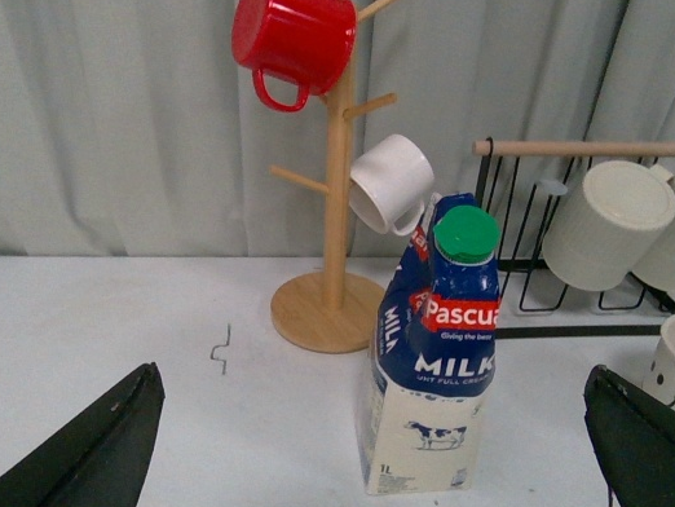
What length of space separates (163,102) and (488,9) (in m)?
0.312

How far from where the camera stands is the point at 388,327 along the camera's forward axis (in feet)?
1.067

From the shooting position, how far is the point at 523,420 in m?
0.424

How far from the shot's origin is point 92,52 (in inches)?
17.74

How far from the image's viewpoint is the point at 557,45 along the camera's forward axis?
1.594 ft

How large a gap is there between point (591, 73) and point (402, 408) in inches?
16.04

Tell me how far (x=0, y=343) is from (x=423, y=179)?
431mm

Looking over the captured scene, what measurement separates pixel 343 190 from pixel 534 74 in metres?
0.230

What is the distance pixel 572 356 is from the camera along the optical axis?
0.498 metres

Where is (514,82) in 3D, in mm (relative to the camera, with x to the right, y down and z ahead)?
(173, -168, 515)

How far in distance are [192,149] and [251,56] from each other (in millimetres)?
192

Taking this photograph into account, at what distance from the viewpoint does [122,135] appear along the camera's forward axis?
0.501m

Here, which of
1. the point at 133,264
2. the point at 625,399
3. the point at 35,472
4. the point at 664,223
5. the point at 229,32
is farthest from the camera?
the point at 133,264

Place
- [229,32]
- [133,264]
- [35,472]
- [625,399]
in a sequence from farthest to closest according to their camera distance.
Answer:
[133,264] → [229,32] → [625,399] → [35,472]

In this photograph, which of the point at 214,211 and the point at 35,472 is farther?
the point at 214,211

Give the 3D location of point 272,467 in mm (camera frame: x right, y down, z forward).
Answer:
(-48, 158, 375)

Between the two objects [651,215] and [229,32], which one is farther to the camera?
[229,32]

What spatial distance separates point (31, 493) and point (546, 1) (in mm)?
533

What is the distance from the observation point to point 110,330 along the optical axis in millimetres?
502

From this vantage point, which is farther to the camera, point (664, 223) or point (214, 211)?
point (214, 211)

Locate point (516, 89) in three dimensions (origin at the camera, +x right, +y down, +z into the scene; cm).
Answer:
(17.7, -16.2, 51.9)

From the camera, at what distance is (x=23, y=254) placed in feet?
2.016

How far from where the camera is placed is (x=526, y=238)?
0.607m
